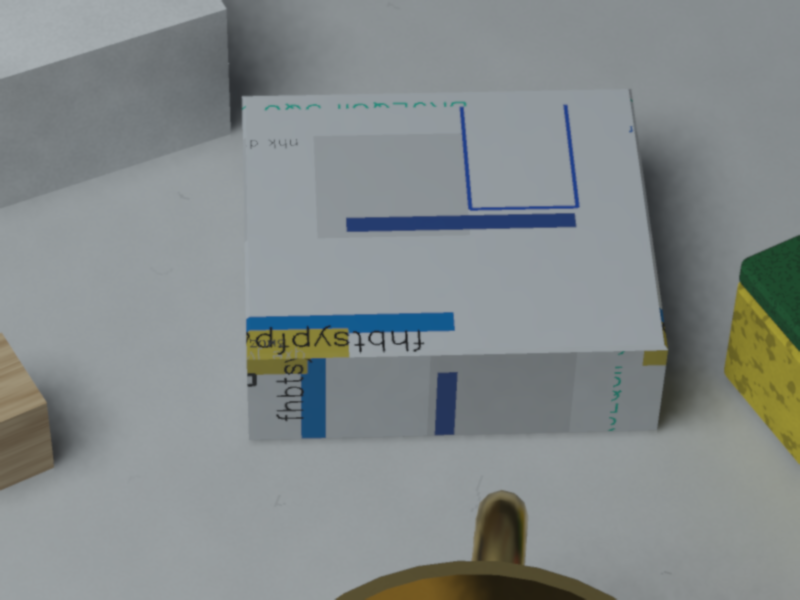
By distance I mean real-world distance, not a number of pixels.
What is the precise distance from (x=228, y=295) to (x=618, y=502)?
0.105m

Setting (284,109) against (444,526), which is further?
(284,109)

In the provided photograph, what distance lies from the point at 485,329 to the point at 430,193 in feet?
0.137

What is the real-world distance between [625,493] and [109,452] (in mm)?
114

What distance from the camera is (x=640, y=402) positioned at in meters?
0.639

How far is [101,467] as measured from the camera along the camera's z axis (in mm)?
637

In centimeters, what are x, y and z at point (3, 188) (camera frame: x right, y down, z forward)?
(-9.3, -2.6, 68.3)

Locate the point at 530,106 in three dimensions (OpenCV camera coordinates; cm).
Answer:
(3.0, -4.5, 67.2)

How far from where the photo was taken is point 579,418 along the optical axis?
64.2 cm

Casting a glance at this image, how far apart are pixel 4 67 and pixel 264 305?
86 mm

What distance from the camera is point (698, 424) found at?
0.649 metres

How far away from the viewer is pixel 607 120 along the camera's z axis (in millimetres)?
670

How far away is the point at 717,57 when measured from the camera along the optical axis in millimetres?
726

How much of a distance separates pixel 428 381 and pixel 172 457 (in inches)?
2.35

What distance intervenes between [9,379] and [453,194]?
10.8 cm

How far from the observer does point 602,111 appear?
2.203 feet

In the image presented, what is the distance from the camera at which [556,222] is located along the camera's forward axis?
0.648 metres

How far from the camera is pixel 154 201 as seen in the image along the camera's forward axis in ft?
2.264

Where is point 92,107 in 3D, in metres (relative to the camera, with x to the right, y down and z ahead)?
(-0.072, -0.045, 0.677)

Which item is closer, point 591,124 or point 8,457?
point 8,457
